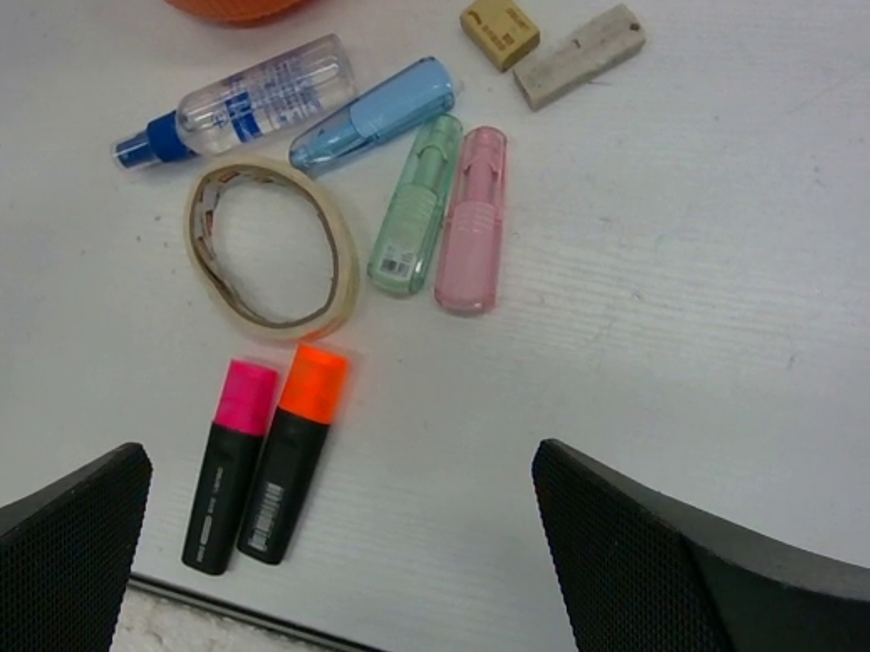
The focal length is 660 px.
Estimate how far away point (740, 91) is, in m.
0.279
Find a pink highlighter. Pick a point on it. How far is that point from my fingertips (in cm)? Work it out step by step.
Where the fingertips would meet: at (340, 446), depth ≈ 14.9 cm
Pink highlighter: at (470, 263), depth ≈ 29.2 cm
Forward = object depth − fingertip depth = 29.2 − 14.9 = 14.3 cm
Right of the fingertips ≈ 5.6 cm
Down from the fingertips ≈ -6.4 cm
Total distance = √(forward² + right² + down²) = √(14.3² + 5.6² + (-6.4)²) = 16.6 cm
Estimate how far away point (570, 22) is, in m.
0.302
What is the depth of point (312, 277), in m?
0.327
